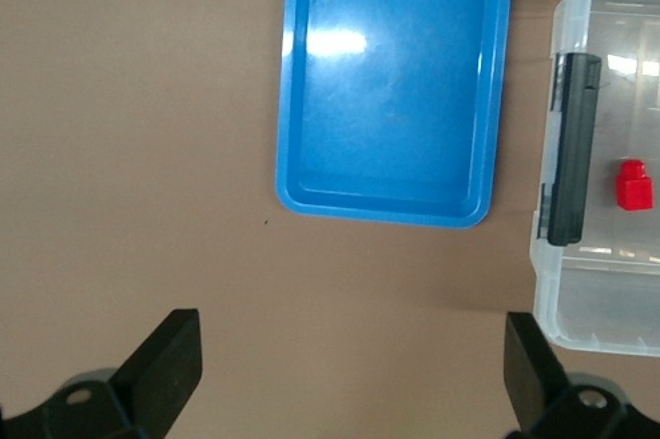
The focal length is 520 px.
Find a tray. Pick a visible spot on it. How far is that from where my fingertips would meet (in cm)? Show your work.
Where the fingertips would meet: at (352, 342), depth ~ 16.4 cm
Tray: at (295, 88), depth ~ 63.6 cm
Forward = object depth - fingertip depth = 63.6 - 16.4 = 47.2 cm
Right of the fingertips ~ -9.9 cm
Down from the fingertips ~ -13.4 cm
Distance = sqrt(forward**2 + right**2 + down**2) = sqrt(47.2**2 + (-9.9)**2 + (-13.4)**2) = 50.1 cm
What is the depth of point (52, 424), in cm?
9.8
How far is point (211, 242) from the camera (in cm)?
68.2
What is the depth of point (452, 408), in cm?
68.9
